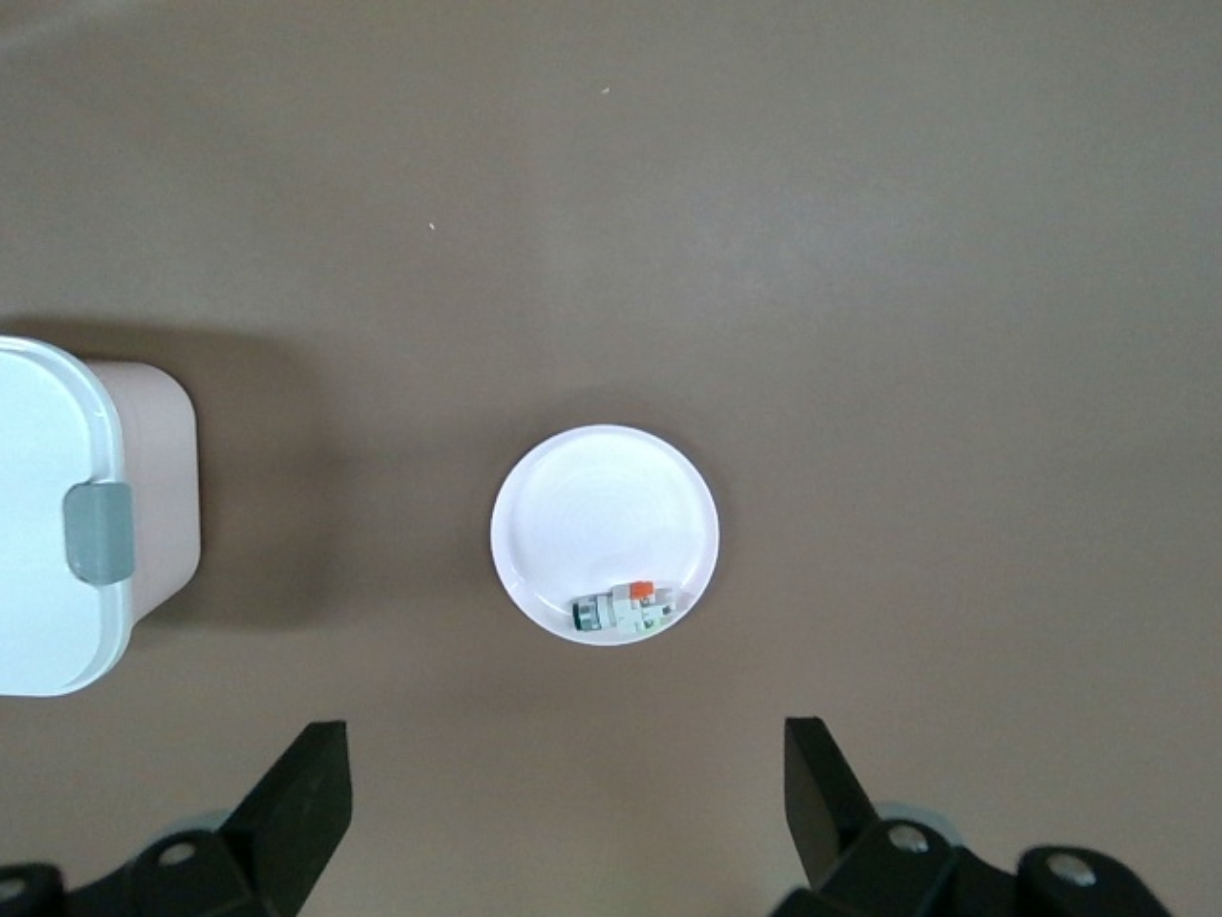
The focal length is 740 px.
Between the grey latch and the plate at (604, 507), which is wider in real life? The plate
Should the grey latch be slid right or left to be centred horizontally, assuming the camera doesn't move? Right
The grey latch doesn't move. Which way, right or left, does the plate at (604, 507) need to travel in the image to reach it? Left
